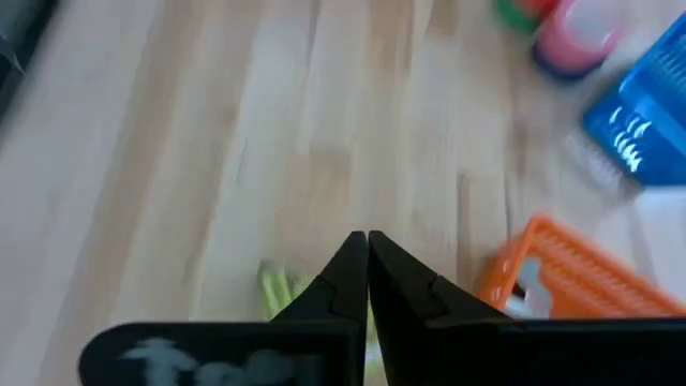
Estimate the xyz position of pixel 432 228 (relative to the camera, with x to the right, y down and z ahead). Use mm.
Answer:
(68, 28, 265)

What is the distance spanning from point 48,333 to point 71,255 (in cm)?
4.4

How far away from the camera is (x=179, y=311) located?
0.702 ft

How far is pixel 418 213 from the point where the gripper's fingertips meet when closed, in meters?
0.164

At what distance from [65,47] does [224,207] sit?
0.166 metres

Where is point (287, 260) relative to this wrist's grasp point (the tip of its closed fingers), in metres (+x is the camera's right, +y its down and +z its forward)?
(-0.048, 0.027, 0.127)

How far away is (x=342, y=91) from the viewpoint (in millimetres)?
286

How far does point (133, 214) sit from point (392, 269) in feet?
0.679

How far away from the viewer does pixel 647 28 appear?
0.393m

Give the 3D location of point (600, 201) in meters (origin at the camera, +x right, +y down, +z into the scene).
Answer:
(0.228, 0.008, 0.305)

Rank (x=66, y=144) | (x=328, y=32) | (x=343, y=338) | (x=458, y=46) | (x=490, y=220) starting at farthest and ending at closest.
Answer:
(x=458, y=46) > (x=328, y=32) > (x=490, y=220) > (x=66, y=144) > (x=343, y=338)

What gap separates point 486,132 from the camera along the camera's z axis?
303 mm

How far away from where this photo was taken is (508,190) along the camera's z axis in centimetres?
28.9

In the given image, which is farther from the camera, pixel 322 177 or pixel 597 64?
pixel 597 64

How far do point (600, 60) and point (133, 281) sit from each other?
402mm

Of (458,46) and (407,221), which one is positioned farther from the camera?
(458,46)

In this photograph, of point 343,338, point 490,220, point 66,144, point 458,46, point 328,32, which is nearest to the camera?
point 343,338

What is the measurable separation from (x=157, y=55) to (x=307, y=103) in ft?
0.390

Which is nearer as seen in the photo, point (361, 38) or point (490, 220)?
point (490, 220)

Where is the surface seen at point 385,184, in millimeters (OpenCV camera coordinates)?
(33, -6, 269)

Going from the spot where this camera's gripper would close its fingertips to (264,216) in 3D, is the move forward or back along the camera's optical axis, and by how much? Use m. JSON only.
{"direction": "forward", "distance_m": 0.133}

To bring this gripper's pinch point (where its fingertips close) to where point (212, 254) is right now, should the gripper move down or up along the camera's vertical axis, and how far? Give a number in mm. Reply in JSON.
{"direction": "down", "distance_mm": 22}

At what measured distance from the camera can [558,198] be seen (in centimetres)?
29.7

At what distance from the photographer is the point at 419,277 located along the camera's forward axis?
75mm

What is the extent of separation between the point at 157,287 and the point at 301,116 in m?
0.156

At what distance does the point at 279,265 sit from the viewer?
235mm

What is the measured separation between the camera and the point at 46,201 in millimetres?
217
